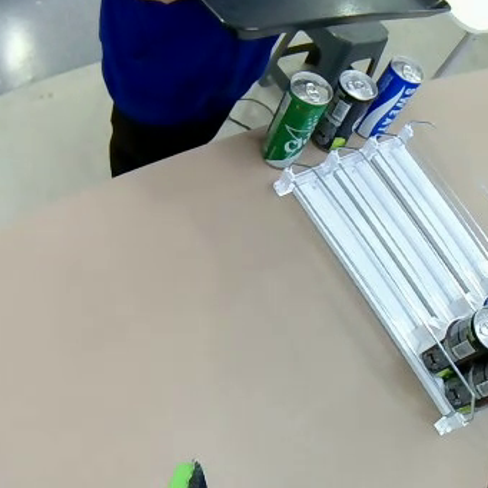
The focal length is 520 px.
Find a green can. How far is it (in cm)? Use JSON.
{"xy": [302, 105], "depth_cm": 55.7}
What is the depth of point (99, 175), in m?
1.53
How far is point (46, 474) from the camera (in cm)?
44.9
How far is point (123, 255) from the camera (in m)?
0.55
